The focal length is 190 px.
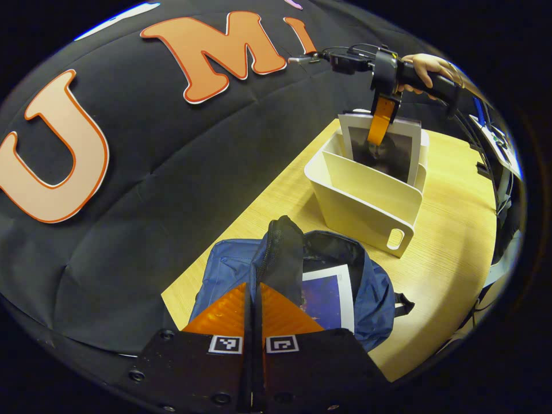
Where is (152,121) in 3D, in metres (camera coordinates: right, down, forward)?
(-0.224, -0.189, 0.251)

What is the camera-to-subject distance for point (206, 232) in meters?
0.512

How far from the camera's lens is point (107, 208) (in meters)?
0.256

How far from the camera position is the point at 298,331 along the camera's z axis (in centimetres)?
7.3

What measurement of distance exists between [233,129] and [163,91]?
208 mm

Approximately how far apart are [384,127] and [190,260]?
2.066 feet

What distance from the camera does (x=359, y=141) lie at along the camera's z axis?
1.064ft

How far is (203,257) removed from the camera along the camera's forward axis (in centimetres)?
53.0

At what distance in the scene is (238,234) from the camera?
0.547m

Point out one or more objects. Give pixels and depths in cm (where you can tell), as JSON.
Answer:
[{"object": "wooden table", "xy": [448, 241]}, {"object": "blue schoolbag", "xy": [227, 270], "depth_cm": 33.2}, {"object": "blue-covered book", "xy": [329, 296], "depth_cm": 27.3}, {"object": "white bookshelf", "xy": [359, 198]}]

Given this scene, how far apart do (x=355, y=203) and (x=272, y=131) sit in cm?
36.7

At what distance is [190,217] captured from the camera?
0.439 m

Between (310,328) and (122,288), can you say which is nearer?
(310,328)

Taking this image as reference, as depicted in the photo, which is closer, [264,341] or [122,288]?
[264,341]

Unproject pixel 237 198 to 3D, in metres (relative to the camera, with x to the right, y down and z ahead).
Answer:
(-0.117, -0.029, 0.545)

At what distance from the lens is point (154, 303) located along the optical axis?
43.7 cm

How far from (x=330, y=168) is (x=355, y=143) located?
0.306 ft

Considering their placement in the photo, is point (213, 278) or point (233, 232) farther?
point (233, 232)
